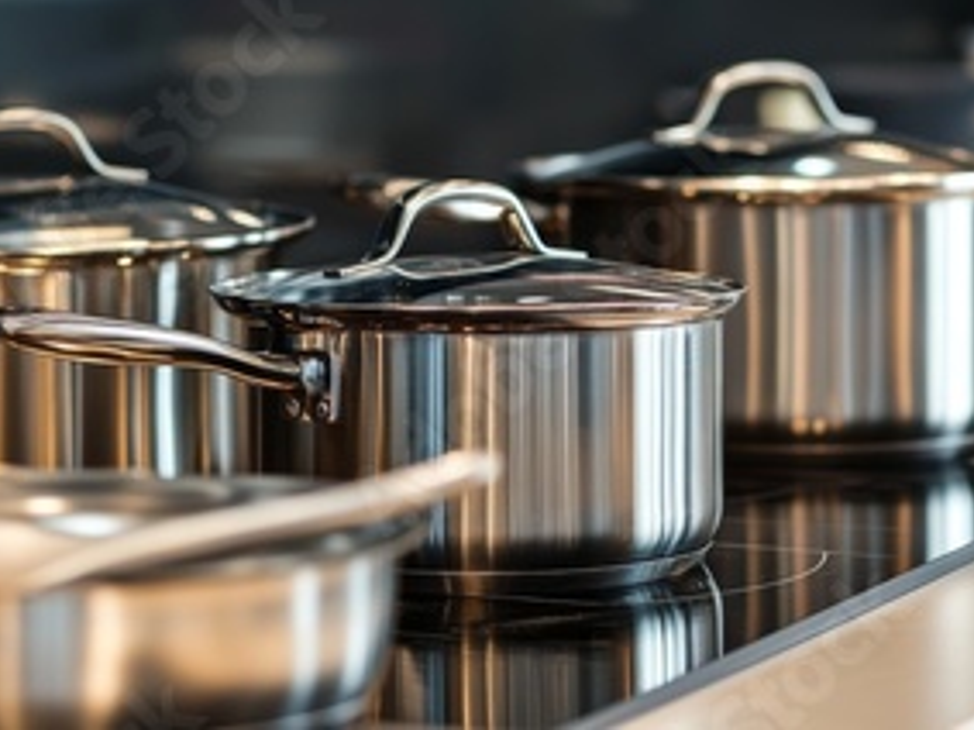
Query: How much does the pot lid located at [476, 280] measure along its longest side (centimeters)? A rough figure will do.
Result: 20
